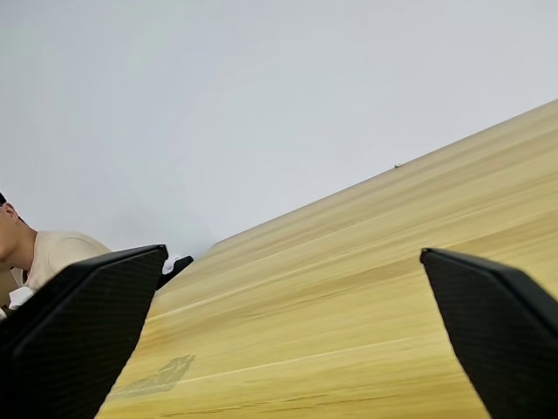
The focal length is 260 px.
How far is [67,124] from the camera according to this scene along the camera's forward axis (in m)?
0.95

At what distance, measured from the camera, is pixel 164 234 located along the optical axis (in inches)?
40.44

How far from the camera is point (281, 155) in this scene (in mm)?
822

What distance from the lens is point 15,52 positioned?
894 mm

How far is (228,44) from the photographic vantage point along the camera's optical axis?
74.8 centimetres

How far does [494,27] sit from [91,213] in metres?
1.40

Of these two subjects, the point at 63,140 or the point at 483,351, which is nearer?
the point at 483,351

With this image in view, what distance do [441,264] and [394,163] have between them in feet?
2.49

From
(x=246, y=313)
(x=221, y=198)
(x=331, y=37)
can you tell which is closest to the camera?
(x=246, y=313)

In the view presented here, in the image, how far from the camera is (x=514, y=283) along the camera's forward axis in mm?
55

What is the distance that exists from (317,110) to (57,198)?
1.09m

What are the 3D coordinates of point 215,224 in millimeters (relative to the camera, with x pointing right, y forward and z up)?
(-242, 964, 8)

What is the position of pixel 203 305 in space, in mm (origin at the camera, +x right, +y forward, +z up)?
(-140, 470, -140)

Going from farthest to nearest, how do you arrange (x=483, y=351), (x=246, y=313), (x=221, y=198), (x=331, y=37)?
(x=221, y=198)
(x=331, y=37)
(x=246, y=313)
(x=483, y=351)

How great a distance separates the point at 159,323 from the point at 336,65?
74.4 cm

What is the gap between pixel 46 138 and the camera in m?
0.98

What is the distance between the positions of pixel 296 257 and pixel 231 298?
5.22 inches

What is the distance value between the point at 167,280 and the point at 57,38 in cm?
87.6

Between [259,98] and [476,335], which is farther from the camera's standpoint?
[259,98]

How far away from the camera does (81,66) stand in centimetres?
86.7

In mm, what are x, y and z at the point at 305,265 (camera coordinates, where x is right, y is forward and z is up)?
(39, 433, -64)

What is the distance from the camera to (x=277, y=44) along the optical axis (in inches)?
28.35

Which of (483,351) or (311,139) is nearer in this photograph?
(483,351)
